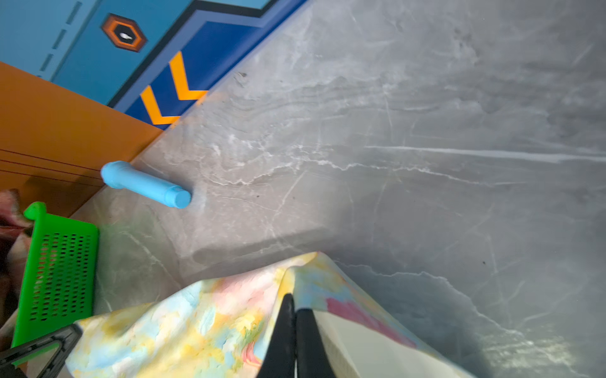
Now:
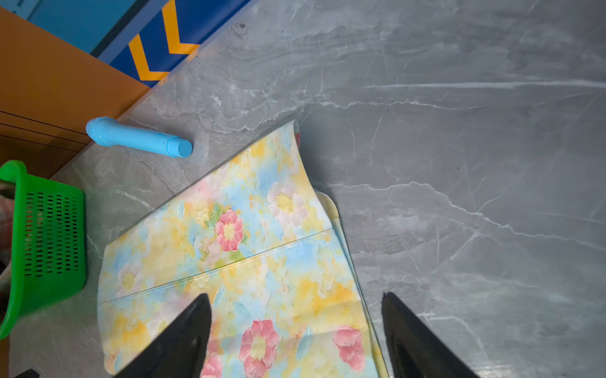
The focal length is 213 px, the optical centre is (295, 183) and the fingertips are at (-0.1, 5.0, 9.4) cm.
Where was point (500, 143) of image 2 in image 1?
[543, 236]
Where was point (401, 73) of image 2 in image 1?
[409, 134]
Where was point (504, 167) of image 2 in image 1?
[552, 272]
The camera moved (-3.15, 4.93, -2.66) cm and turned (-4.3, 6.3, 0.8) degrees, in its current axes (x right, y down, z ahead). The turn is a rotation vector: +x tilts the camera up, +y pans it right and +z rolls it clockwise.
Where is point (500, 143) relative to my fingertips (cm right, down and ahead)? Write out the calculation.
Same point in image 1: (543, 236)
Lens distortion: small, but non-square pixels can throw off triangulation
Estimated depth ~ 17.5 cm
Right of the camera ~ 16.9 cm
Down from the camera ~ -3.0 cm
Offset = (right, down, depth) - fingertips = (16.9, -3.0, 17.5) - (-0.1, 5.0, 9.4) = (17.0, -8.0, 8.1) cm
Is that point where the fingertips would close? no
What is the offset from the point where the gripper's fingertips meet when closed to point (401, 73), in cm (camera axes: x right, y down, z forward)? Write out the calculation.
Same point in image 1: (409, 134)
Lens distortion: small, but non-square pixels can throw off triangulation
Estimated depth ~ 21.4 cm
Right of the camera ~ 10.7 cm
Down from the camera ~ -10.3 cm
Offset = (right, down, depth) - fingertips = (10.7, -10.3, 21.4) - (-0.1, 5.0, 9.4) = (10.8, -15.3, 12.0) cm
Is that point where the fingertips would close? no
